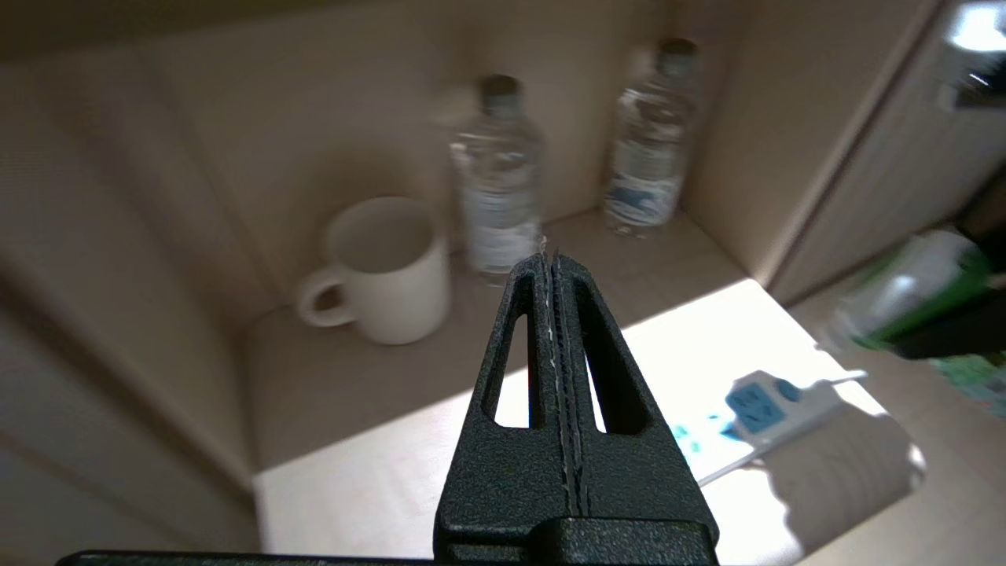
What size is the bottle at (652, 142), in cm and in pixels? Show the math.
Real span: about 18.6 cm
Edges: (639, 237), (667, 40)
Span in pixels = sqrt((667 - 639)^2 + (237 - 40)^2) = 199 px
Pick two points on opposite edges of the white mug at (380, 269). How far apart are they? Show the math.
Real span: about 12.2 cm
Edges: (364, 334), (400, 197)
Span in pixels = sqrt((400 - 364)^2 + (334 - 197)^2) = 142 px
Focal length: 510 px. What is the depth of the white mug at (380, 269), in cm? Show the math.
Depth = focal length * real span / span in pixels = 510 * 12.2 / 142 = 43.8 cm
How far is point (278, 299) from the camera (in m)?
0.465
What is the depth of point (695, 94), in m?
0.451
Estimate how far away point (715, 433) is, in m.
0.384
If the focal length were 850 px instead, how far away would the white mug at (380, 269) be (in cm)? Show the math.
Depth = focal length * real span / span in pixels = 850 * 12.2 / 142 = 73.0 cm
